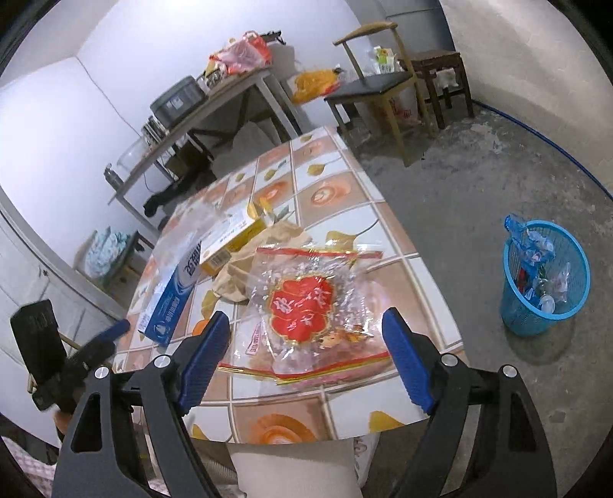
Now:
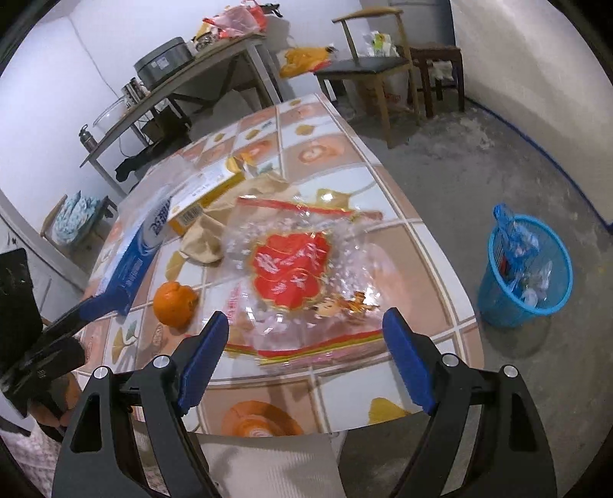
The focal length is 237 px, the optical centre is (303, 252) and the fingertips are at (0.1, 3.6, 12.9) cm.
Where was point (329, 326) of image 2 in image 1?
[334, 353]
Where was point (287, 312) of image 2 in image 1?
[297, 345]
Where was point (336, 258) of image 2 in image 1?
[340, 297]
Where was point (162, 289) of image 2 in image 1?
[199, 324]
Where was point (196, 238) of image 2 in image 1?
[226, 281]
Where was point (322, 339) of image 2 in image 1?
[329, 364]
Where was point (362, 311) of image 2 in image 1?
[360, 341]
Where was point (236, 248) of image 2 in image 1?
[258, 294]
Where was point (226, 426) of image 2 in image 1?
[254, 435]
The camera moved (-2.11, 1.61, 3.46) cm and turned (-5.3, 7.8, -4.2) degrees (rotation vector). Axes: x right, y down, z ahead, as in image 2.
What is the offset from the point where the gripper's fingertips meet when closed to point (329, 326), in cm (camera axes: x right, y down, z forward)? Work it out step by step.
Same point in image 1: (334, 353)
Lens distortion: small
Corrected for the turn = (334, 353) rotated by (5.3, -7.8, 4.2) degrees = (295, 328)
Parallax in x = 295 − 329 = -34 px
Pixels from centre = 295 − 303 = -8 px
Depth = (focal length × move right − pixels from centre × move ahead) / parallax = (237 × (-2.11) − (-8) × 3.46) / (-34) = (-500.07 − (-27.68)) / (-34) = -472.39 / (-34) = 13.9 cm
Right of the camera ≈ 1.6 cm
Down from the camera ≈ 4.5 cm
From the fingertips = (right, down, depth) − fingertips = (1.6, 4.5, 13.9) − (0.1, 3.6, 12.9) = (1.5, 0.9, 1.0) cm
Between the fingers? maybe
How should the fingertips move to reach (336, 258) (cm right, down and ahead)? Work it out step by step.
Same point in image 1: (340, 297)
Lens distortion: small
Corrected for the turn = (340, 297) rotated by (5.3, -7.8, 4.2) degrees = (305, 276)
Parallax in x = 305 − 336 = -31 px
Pixels from centre = 305 − 303 = 2 px
Depth = (focal length × move right − pixels from centre × move ahead) / parallax = (237 × (-2.11) − 2 × 3.46) / (-31) = (-500.07 − 6.92) / (-31) = -506.99 / (-31) = 16.4 cm
Right of the camera = (x − centre x) × depth / focal length = (336 − 303) × 16.4 / 237 = 2.3 cm
Down from the camera = (y − centre y) × depth / focal length = (258 − 252) × 16.4 / 237 = 0.4 cm
From the fingertips = (right, down, depth) − fingertips = (2.3, 0.4, 16.4) − (0.1, 3.6, 12.9) = (2.2, -3.2, 3.5) cm
Between the fingers? no
